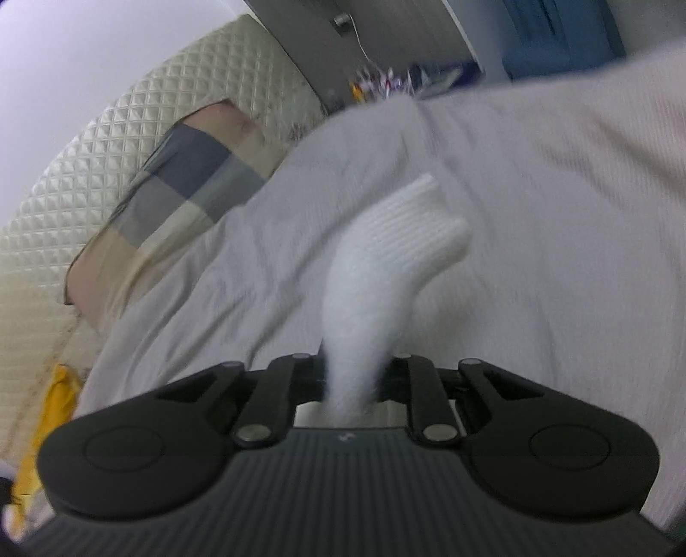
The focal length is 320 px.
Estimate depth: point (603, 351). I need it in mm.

118 millimeters

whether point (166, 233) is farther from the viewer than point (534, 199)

yes

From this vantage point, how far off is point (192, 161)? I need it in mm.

748 millimeters

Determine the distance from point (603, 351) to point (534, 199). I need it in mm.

129 millimeters

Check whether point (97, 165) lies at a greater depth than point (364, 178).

yes

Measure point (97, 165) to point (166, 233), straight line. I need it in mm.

363 millimeters

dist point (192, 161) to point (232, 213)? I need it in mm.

270 millimeters

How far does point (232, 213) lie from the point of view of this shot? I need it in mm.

633 millimeters

